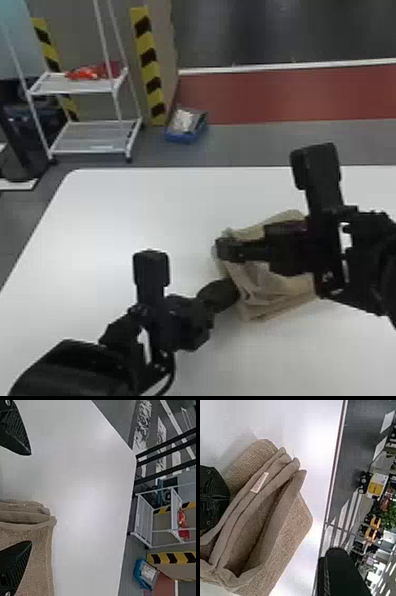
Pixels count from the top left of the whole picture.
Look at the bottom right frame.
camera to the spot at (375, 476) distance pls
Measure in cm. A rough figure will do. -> 542 cm
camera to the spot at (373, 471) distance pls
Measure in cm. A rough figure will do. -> 606 cm
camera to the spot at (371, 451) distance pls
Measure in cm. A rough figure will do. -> 475 cm
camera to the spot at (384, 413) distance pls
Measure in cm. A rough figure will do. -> 456 cm
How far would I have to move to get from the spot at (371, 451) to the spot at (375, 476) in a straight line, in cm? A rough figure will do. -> 96 cm
